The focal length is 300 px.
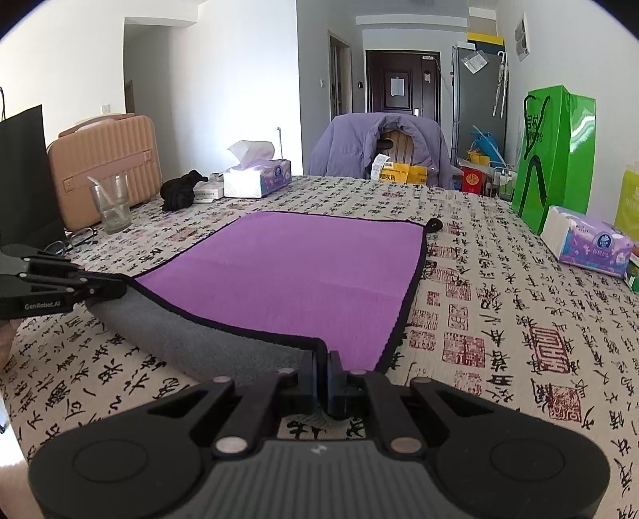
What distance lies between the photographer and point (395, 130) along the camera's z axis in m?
0.991

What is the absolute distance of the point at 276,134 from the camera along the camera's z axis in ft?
9.096

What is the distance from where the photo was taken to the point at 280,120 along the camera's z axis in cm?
267.0

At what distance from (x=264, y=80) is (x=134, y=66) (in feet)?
8.270

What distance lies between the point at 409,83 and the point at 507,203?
444.8 centimetres

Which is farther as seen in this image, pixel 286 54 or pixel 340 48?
pixel 340 48

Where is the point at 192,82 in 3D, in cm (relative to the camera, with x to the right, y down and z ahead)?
(-155.9, -249.9, 272.9)

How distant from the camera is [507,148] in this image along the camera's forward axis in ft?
7.157

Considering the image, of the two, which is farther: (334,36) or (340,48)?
(340,48)

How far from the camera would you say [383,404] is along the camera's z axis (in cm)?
7.3

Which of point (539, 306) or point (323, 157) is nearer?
point (539, 306)

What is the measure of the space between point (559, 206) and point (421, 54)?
4.719 metres

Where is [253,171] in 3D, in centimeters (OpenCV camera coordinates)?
(-13.7, -23.7, 56.0)

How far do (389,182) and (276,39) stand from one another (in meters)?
2.744

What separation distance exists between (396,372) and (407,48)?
5.103 metres

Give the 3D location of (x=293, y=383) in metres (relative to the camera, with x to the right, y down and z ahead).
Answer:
(-0.009, 0.032, 0.095)

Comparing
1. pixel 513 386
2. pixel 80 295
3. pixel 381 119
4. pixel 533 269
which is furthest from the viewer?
pixel 381 119

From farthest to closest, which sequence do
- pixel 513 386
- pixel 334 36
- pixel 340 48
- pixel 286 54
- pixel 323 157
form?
1. pixel 340 48
2. pixel 334 36
3. pixel 286 54
4. pixel 323 157
5. pixel 513 386

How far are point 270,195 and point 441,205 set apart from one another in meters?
0.355

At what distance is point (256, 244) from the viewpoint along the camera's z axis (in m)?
0.375

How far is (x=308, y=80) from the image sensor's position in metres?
2.540

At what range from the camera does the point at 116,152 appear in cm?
53.4

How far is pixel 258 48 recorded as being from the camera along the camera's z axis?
2271 millimetres
